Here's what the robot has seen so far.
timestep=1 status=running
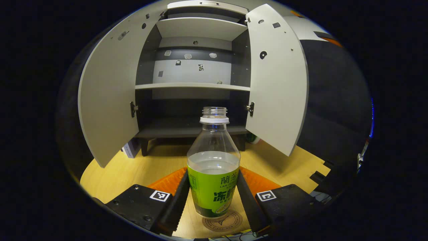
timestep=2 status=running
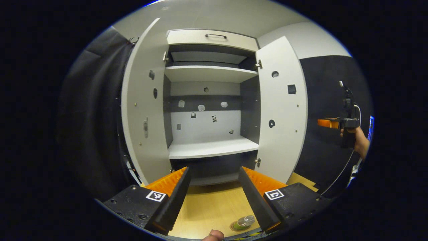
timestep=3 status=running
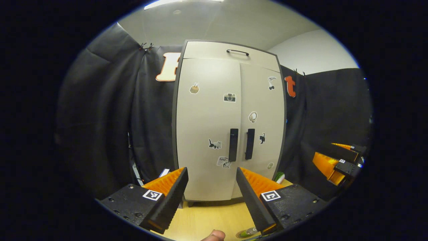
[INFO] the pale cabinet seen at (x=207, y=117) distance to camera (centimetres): 38.9
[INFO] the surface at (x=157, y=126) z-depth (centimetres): 72.6
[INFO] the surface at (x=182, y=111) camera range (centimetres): 38.0
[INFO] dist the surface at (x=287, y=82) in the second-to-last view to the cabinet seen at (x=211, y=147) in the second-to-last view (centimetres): 48.9
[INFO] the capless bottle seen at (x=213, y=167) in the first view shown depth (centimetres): 9.7
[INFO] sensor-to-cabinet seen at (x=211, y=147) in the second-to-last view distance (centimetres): 53.9
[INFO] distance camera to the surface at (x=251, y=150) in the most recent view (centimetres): 40.4
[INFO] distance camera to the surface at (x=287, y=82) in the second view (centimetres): 30.5
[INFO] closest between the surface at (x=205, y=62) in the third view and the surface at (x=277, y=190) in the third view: surface at (x=277, y=190) in the third view
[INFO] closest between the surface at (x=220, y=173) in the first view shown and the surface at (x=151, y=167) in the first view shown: surface at (x=220, y=173) in the first view shown
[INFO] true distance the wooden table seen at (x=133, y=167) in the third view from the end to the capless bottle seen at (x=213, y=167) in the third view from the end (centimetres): 39.2
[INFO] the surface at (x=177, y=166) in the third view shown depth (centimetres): 38.8
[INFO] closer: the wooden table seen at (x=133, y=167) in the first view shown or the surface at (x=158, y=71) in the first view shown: wooden table seen at (x=133, y=167) in the first view shown
